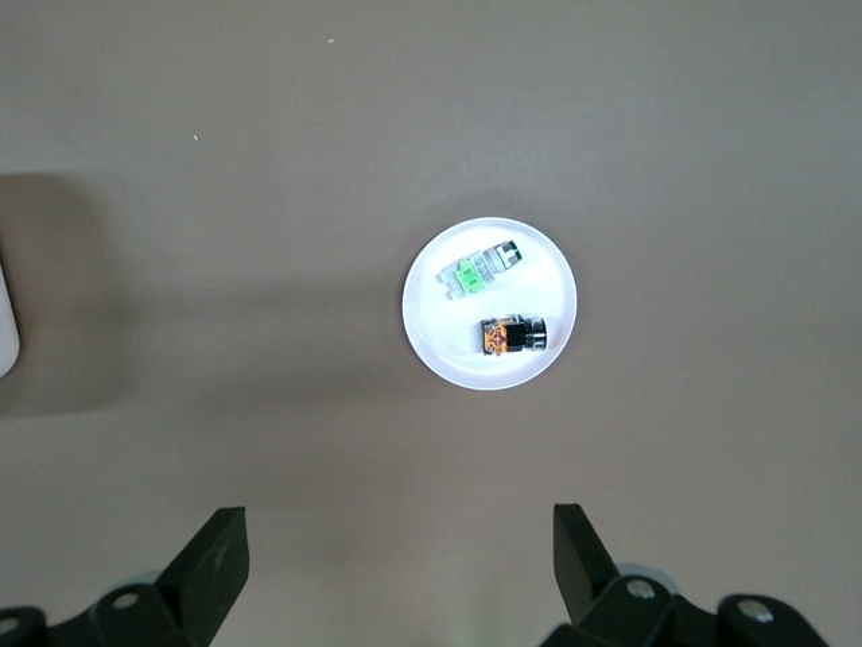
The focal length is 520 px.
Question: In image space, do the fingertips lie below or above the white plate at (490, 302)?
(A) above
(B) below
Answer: (B)

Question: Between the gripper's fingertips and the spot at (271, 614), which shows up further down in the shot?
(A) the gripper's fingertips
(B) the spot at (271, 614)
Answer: (B)

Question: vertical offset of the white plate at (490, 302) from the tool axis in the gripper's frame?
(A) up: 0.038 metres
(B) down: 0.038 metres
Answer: (A)

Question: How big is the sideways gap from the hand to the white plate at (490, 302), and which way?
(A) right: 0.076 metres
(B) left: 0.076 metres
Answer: (A)

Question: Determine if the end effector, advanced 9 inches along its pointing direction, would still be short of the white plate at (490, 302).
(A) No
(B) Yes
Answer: (B)

